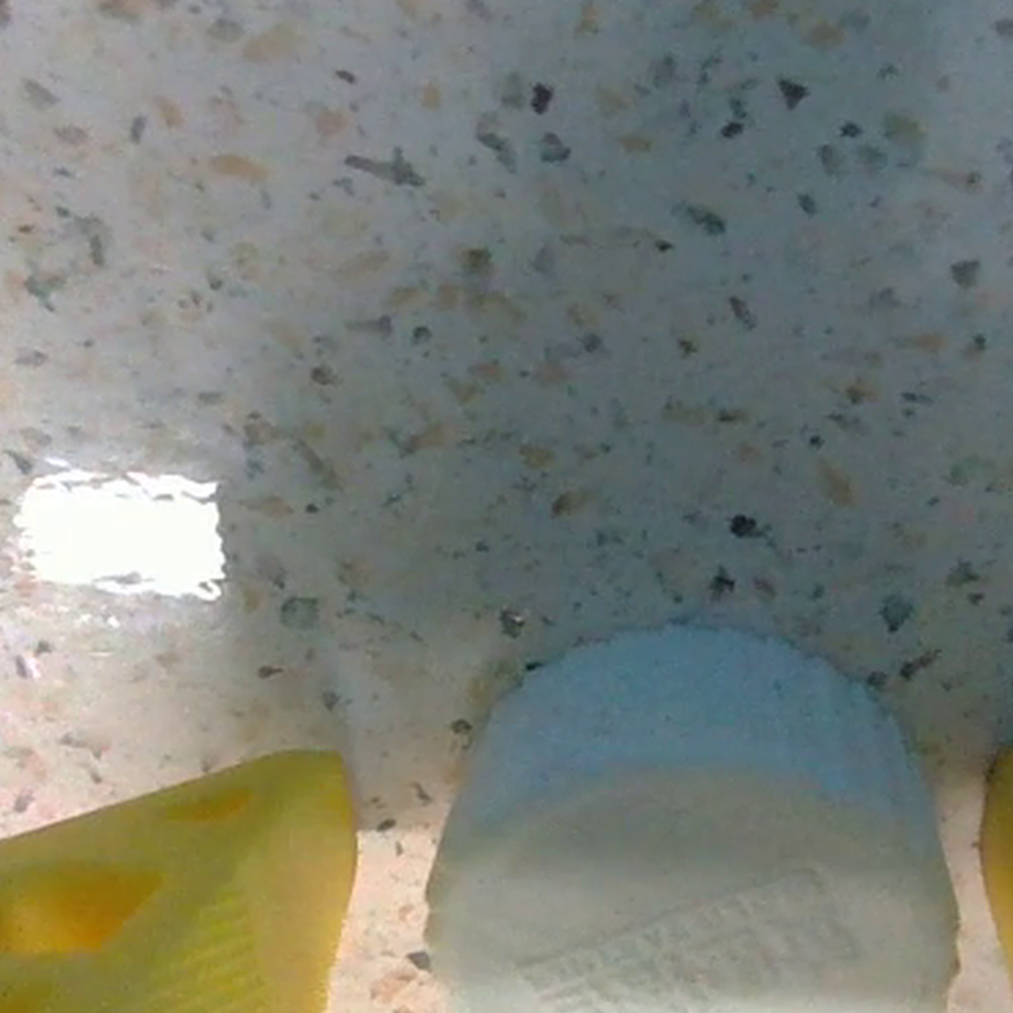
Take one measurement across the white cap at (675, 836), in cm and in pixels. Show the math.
Real span ≈ 3.7 cm
Endpoints: (443, 836), (937, 836)
Span in the image = 937 - 443 = 494 px
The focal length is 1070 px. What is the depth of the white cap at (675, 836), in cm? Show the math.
Distance = focal length × real span / span in the image = 1070 × 3.7 / 494 = 8.0 cm
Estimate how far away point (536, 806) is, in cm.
7.5
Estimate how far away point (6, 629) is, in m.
0.092
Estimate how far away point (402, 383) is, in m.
0.081
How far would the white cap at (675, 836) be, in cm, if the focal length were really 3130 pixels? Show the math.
Distance = focal length × real span / span in the image = 3130 × 3.7 / 494 = 23.4 cm
